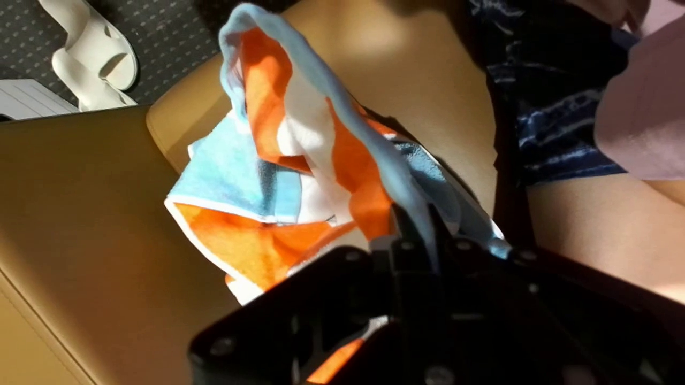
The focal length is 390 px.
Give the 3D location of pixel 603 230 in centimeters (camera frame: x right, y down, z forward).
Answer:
(22.4, 3.2, 33.9)

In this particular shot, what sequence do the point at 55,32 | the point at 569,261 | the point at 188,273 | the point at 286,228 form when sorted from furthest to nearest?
the point at 55,32 → the point at 188,273 → the point at 286,228 → the point at 569,261

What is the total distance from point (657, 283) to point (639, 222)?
52 millimetres

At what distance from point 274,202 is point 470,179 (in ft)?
0.749

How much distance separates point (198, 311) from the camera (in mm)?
429

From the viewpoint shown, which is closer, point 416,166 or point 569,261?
point 569,261

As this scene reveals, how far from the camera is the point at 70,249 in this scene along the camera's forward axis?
1.067 feet

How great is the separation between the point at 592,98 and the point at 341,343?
335 mm

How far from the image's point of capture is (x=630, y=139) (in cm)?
23.5

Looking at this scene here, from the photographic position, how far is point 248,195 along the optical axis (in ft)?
1.361

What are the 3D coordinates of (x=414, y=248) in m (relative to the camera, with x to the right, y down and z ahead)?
(0.023, 0.018, 0.128)

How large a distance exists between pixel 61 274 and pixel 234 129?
197 mm

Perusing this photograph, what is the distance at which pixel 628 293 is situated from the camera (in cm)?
10.4

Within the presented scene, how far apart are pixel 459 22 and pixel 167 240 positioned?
402 mm

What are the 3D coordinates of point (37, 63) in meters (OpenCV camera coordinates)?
(-0.729, -0.308, 0.931)

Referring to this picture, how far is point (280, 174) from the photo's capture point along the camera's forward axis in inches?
16.13

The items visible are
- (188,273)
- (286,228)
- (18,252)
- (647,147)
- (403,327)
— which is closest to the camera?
(403,327)

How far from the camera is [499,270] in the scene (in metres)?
0.112

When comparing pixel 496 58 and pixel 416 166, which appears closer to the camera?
pixel 416 166

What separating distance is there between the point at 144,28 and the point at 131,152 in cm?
58.9

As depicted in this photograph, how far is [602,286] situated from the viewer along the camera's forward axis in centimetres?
10.7

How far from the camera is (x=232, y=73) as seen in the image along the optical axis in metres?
0.357
